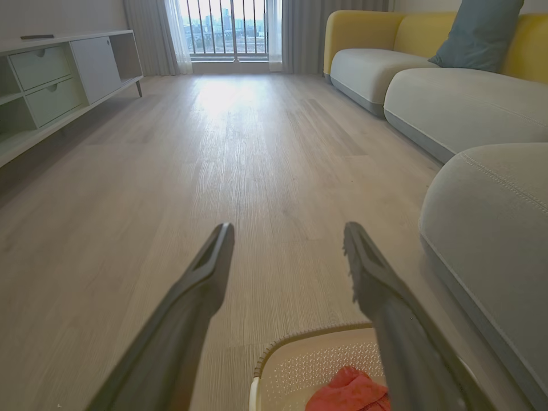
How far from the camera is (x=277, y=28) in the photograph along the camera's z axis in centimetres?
329.7

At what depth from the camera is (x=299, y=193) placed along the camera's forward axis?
1.084 meters

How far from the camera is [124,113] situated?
6.717 ft

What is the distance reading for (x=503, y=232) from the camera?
0.445 metres

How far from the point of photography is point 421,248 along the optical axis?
0.813 m

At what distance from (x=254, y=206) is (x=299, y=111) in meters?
1.271

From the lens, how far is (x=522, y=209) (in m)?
0.419

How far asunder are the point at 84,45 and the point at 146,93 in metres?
1.113

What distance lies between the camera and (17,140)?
1.115m

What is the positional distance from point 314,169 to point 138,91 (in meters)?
1.927

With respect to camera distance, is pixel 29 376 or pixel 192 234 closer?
pixel 29 376

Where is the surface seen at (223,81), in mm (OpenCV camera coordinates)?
(-529, -1293, 2943)

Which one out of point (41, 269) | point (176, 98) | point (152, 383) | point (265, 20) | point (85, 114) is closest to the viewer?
point (152, 383)

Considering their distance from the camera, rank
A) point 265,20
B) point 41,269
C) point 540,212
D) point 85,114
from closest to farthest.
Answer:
point 540,212, point 41,269, point 85,114, point 265,20

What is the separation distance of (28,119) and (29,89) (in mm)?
120

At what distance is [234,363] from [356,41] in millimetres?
2868

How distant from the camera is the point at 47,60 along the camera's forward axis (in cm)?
123.4

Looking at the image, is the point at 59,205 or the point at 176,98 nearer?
the point at 59,205

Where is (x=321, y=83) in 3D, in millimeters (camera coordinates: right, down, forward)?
(497, -1284, 2889)

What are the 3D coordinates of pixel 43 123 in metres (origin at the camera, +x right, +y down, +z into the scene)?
(-0.974, -0.349, 1.221)

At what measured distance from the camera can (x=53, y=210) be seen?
1.048m

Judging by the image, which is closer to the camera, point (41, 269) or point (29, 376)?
point (29, 376)

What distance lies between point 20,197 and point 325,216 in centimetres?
117.3
